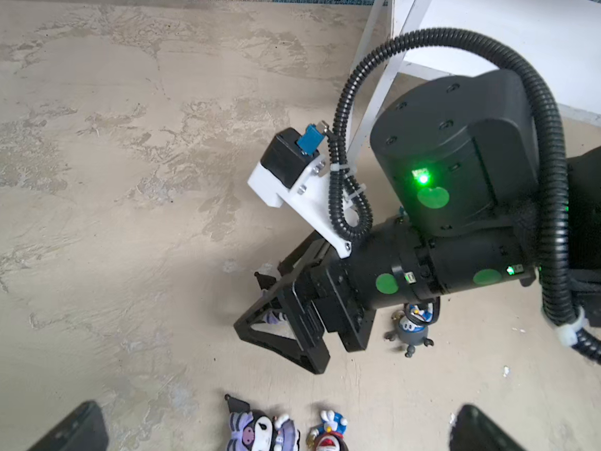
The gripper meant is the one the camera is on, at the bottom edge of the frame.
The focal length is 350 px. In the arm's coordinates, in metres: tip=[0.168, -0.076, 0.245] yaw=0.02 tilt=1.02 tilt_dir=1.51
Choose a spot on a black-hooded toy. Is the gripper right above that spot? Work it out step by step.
Black-hooded toy: at (262, 436)
Where the gripper would land: (246, 445)
Error right in the picture ≈ 0.012 m
Error up in the picture ≈ 0.006 m
Picture right, in the arm's axes = (cos(yaw), sin(yaw)) = (cos(0.02), sin(0.02)) = (1.000, 0.020)
Picture up, in the arm's axes = (-sin(yaw), cos(yaw)) = (-0.020, 1.000)
Move = error right × picture right + error up × picture up = 0.012 × (1.000, 0.020) + 0.006 × (-0.020, 1.000) = (0.012, 0.006) m
Target = tip + move = (0.168, -0.076) + (0.012, 0.006) = (0.180, -0.070) m
Distance to move = √(0.012² + 0.006²) = 0.013 m
Lined up (within 0.02 m)? 0.013 < 0.02, so yes
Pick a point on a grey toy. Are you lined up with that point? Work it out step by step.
Grey toy: at (420, 314)
Where the gripper would land: (246, 445)
Error right in the picture ≈ 0.169 m
Error up in the picture ≈ 0.107 m
Picture right, in the arm's axes = (cos(yaw), sin(yaw)) = (cos(0.02), sin(0.02)) = (1.000, 0.020)
Picture up, in the arm's axes = (-sin(yaw), cos(yaw)) = (-0.020, 1.000)
Move = error right × picture right + error up × picture up = 0.169 × (1.000, 0.020) + 0.107 × (-0.020, 1.000) = (0.167, 0.110) m
Target = tip + move = (0.168, -0.076) + (0.167, 0.110) = (0.335, 0.034) m
Distance to move = √(0.167² + 0.110²) = 0.200 m
Lined up (within 0.02 m)? 0.200 ≥ 0.02, so no
